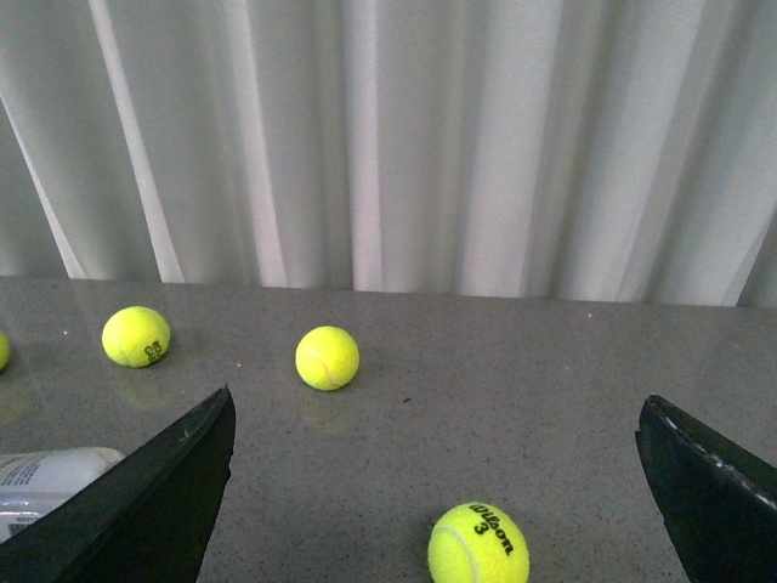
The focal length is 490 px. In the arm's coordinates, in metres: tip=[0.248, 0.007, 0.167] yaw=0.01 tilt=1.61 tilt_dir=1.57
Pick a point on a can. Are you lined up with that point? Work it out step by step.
Can: pixel (47, 480)
Going straight down, the gripper lands: below the image
Error right in the image ≈ -0.252 m
Error up in the image ≈ 0.160 m
Image right, in the arm's axes = (cos(yaw), sin(yaw)) = (cos(0.01), sin(0.01)) = (1.000, 0.010)
Image up, in the arm's axes = (-sin(yaw), cos(yaw)) = (-0.010, 1.000)
Move = error right × image right + error up × image up = -0.252 × (1.000, 0.010) + 0.160 × (-0.010, 1.000) = (-0.254, 0.157) m
New position = tip + move = (0.248, 0.007) + (-0.254, 0.157) = (-0.006, 0.164) m
Length of the move = √((-0.254)² + 0.157²) = 0.299 m
Lined up (within 0.02 m)? 0.299 ≥ 0.02, so no
